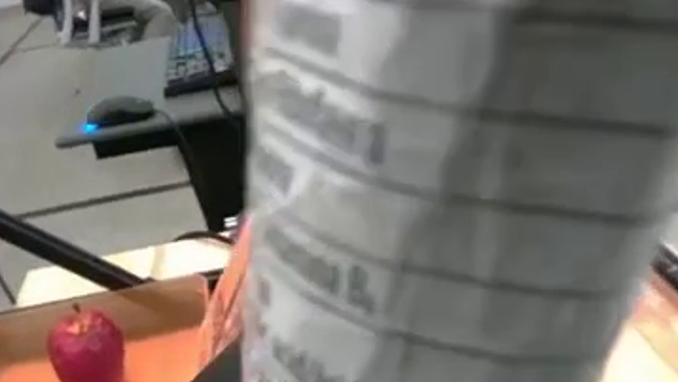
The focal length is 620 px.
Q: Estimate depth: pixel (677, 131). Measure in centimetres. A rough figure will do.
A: 5
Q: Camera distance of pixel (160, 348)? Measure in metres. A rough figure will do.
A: 0.62
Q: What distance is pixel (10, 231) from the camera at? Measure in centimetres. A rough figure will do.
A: 57
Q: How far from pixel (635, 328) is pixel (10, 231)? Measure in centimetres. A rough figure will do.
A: 61
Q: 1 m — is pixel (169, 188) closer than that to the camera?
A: no
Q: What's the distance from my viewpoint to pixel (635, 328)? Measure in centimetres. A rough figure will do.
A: 61
